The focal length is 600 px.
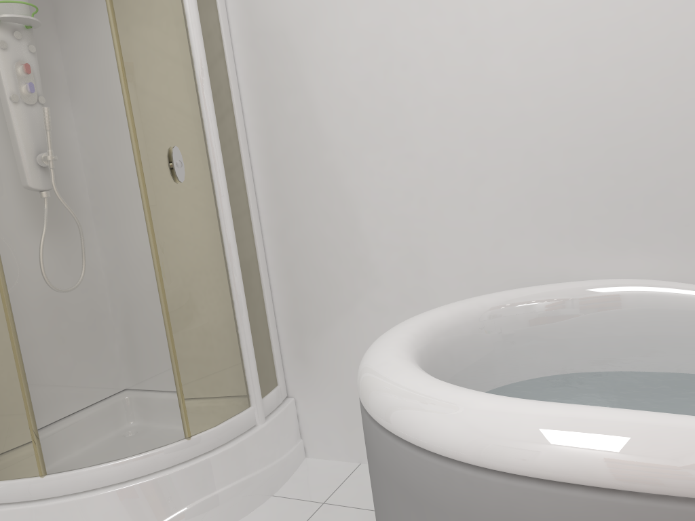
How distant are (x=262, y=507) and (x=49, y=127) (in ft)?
4.87

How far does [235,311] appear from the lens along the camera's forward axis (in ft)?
6.47

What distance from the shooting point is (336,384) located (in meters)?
2.15

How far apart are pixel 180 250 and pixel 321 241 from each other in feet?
1.63

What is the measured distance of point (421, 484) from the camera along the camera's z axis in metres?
0.93

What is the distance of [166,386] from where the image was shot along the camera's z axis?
253cm

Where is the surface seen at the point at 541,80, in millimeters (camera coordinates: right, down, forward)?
(537, -497, 1661)

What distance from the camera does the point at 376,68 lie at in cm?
188

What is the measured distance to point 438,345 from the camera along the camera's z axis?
54.7 inches

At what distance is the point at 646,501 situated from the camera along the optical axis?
2.39ft

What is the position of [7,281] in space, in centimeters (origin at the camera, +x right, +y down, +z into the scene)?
(-125, 8, 221)

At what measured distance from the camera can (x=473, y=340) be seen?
1.49 meters

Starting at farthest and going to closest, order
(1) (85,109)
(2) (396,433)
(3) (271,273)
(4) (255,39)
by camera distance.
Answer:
(1) (85,109)
(3) (271,273)
(4) (255,39)
(2) (396,433)

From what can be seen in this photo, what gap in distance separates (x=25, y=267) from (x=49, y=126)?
556mm

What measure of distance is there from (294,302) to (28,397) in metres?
0.89

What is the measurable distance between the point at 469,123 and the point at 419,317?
657 mm

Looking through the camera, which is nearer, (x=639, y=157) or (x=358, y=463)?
(x=639, y=157)

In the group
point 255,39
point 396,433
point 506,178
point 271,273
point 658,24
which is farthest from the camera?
point 271,273

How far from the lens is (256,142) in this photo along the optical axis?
2.13 meters

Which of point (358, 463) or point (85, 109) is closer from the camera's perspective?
point (358, 463)

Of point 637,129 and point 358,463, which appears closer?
point 637,129

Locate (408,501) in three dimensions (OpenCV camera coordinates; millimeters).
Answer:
(99, 388, 968)

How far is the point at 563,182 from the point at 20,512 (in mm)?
1768
